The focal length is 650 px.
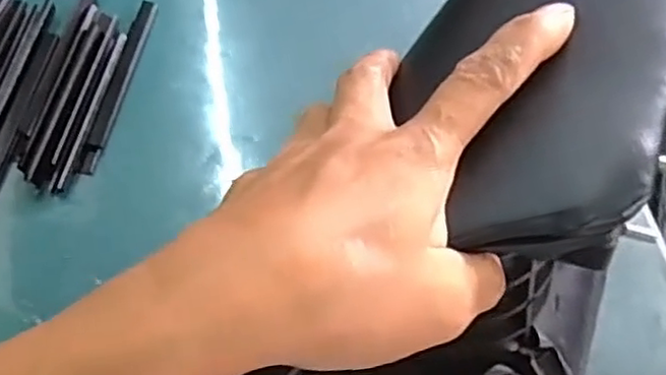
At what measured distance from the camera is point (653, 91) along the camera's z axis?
0.218 meters

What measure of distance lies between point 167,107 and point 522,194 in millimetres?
242

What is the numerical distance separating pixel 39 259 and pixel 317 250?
23.0 centimetres

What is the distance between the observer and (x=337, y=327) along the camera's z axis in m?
0.161

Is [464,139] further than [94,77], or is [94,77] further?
[94,77]

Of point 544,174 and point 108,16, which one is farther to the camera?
point 108,16

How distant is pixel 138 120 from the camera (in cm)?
37.5

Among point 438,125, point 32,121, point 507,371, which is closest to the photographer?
point 438,125

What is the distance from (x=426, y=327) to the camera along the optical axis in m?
0.174

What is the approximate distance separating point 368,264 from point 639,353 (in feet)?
0.825

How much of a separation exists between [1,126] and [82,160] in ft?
0.177

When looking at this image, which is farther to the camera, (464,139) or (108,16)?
(108,16)

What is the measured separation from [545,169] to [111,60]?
0.271m

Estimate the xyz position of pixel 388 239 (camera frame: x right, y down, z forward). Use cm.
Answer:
(1.3, 1.3, 17.0)

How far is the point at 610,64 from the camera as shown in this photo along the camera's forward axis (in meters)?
0.227

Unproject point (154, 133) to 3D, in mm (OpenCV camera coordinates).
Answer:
(-107, -32, 378)

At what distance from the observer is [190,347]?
0.475ft

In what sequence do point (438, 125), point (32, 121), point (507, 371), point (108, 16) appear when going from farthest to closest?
1. point (108, 16)
2. point (32, 121)
3. point (507, 371)
4. point (438, 125)

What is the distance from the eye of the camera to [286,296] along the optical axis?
153mm

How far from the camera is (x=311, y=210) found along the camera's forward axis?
0.166m

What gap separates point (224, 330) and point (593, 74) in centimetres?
14.6

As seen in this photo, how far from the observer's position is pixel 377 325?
16.7 centimetres

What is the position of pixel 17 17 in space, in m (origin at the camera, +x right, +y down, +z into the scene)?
(-0.200, -0.110, 0.387)
